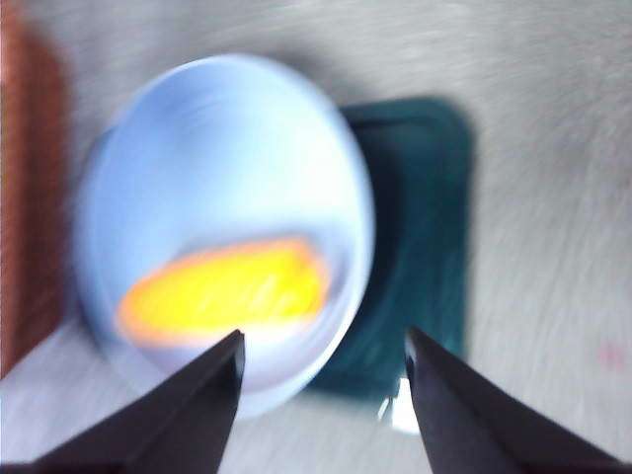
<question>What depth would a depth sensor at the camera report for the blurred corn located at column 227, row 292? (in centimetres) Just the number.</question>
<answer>22.0</answer>
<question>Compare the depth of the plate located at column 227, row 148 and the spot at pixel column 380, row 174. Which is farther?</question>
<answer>plate located at column 227, row 148</answer>
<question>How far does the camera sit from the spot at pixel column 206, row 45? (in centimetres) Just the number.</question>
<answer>29.4</answer>
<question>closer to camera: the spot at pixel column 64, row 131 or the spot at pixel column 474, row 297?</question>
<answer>spot at pixel column 474, row 297</answer>
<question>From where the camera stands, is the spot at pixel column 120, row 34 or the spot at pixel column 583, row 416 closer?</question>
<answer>spot at pixel column 583, row 416</answer>
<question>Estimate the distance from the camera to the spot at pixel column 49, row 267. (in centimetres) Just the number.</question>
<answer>32.9</answer>
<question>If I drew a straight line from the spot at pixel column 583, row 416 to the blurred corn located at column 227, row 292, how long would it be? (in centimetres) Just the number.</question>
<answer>17.0</answer>
